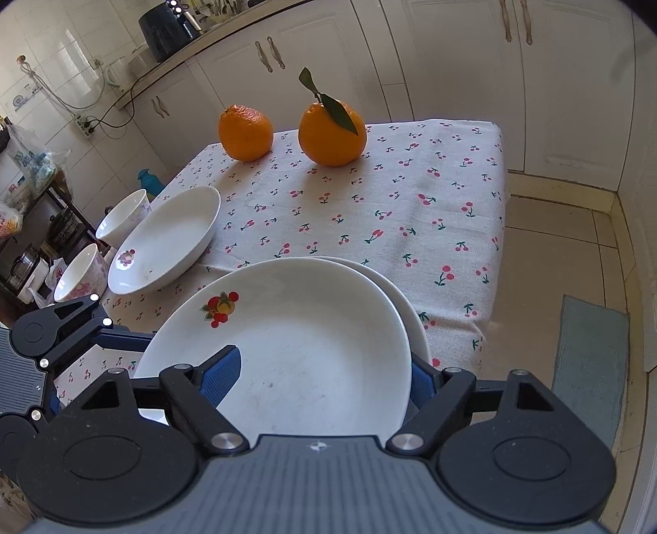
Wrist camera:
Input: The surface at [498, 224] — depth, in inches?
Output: 8.9
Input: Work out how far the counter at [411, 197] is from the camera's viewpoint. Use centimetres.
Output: 26.5
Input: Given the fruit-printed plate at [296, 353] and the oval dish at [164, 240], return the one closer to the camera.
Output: fruit-printed plate
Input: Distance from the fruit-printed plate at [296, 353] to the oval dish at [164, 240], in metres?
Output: 0.319
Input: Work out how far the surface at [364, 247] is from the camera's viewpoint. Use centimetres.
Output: 25.5
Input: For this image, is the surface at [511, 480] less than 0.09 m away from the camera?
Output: yes
